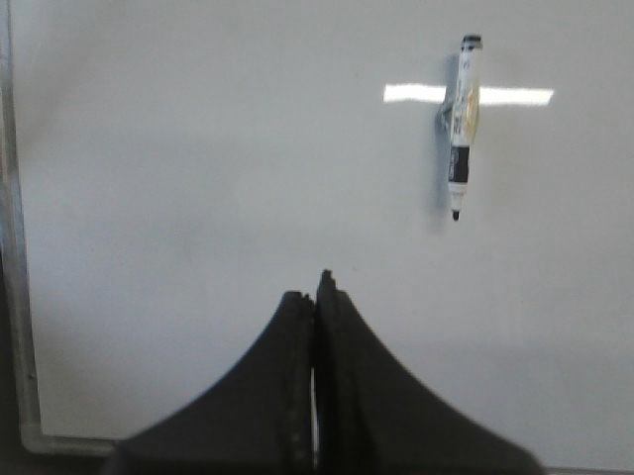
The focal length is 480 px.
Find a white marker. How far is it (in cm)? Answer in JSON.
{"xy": [468, 84], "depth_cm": 35.9}
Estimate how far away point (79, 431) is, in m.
0.452
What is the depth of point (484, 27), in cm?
36.7
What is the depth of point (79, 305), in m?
0.423
